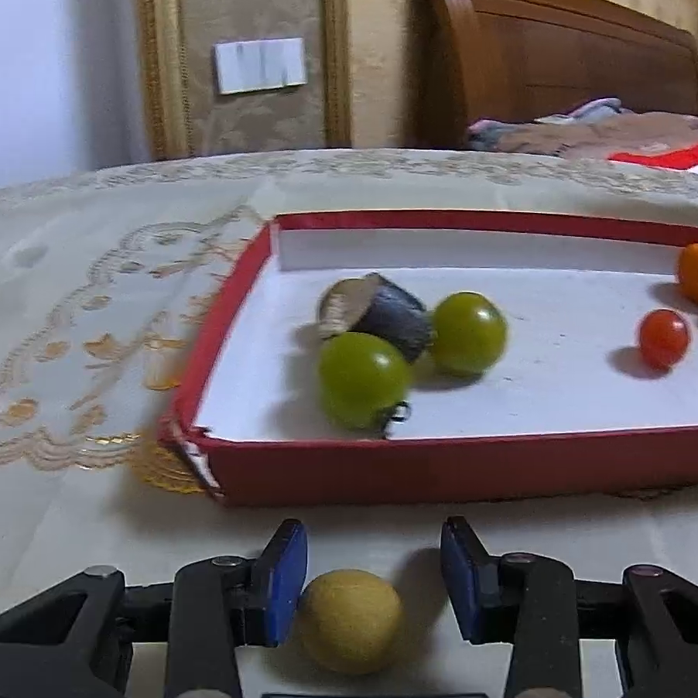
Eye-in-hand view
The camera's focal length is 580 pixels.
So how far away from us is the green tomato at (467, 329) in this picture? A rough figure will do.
~9 inches
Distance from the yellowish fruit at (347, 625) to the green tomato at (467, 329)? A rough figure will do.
~5 inches
